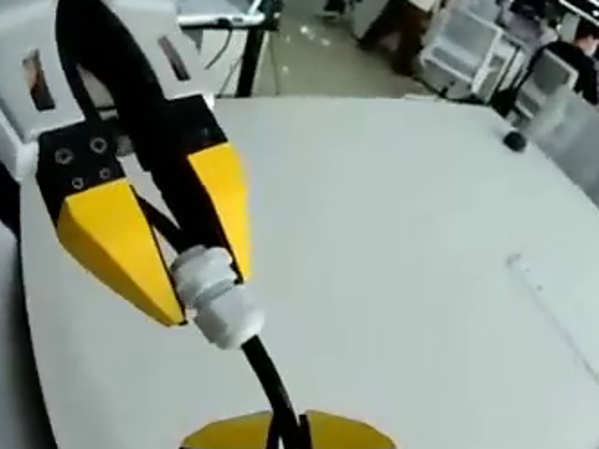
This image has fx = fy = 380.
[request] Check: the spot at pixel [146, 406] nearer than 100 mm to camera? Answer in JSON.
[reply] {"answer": false}
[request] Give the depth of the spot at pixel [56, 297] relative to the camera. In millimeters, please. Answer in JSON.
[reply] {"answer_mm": 280}
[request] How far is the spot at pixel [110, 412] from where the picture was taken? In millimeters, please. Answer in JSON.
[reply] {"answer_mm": 231}
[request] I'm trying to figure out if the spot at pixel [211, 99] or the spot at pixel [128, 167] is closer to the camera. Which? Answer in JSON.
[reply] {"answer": "spot at pixel [211, 99]"}
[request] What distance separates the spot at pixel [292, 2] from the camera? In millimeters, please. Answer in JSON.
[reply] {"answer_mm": 4252}
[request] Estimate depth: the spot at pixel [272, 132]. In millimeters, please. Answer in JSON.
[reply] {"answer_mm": 556}
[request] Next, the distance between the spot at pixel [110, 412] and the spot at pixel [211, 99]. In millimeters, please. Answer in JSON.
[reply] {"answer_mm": 233}
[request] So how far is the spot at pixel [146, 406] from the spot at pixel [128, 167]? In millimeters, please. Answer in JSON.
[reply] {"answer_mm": 283}
